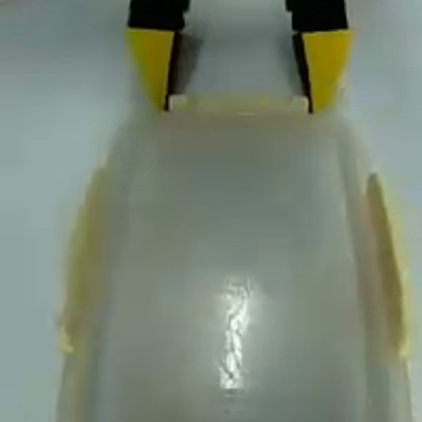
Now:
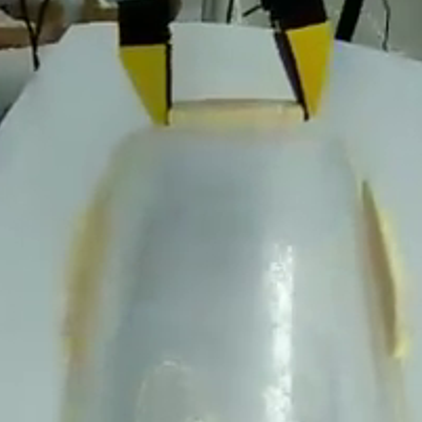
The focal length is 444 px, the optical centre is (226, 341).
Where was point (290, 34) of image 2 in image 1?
moved
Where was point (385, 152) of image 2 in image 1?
out of view
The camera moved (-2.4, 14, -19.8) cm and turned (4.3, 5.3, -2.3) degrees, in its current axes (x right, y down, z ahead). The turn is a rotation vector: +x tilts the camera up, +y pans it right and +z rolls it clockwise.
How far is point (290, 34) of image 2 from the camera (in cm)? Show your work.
Match in image 1: it moved, so can't triangulate
Depth ≈ 15.8 cm
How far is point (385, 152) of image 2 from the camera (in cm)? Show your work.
Match in image 1: out of view, so can't triangulate
Depth ≈ 39.5 cm
